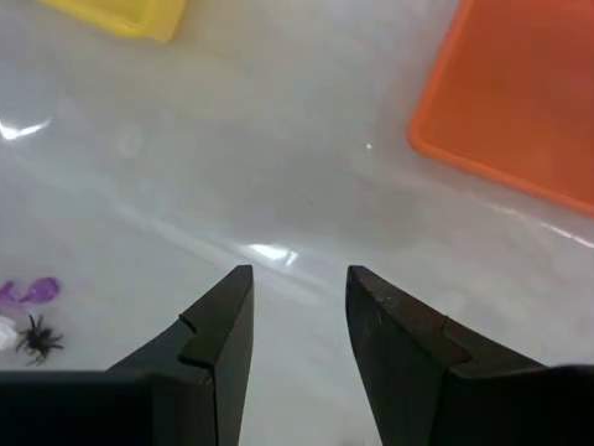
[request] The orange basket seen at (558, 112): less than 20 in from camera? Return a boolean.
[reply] True
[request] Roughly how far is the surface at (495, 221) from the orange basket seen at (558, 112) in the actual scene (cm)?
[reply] 6.3 cm.
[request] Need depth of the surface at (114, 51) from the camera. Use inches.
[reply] 8.7 in.
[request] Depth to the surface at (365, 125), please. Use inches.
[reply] 8.7 in.
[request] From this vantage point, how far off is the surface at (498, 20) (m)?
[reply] 0.208 m.
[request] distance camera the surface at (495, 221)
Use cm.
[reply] 22.5 cm.
